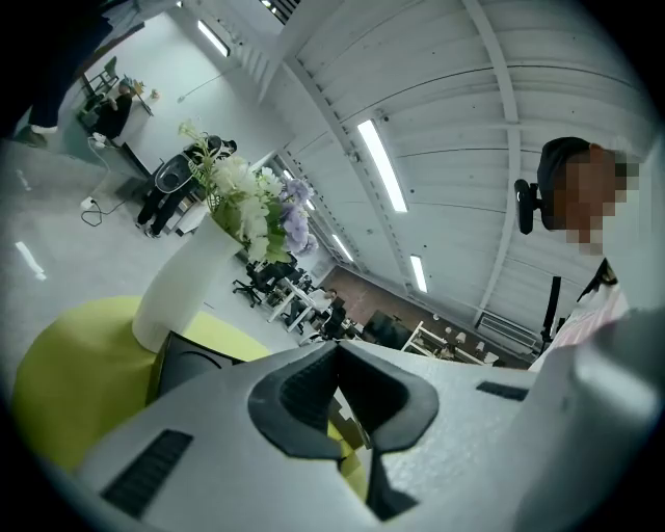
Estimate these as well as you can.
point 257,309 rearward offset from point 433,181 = 0.93 m.
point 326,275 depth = 5.50 m.
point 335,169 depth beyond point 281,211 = 2.64 m.
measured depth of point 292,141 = 2.93 m.
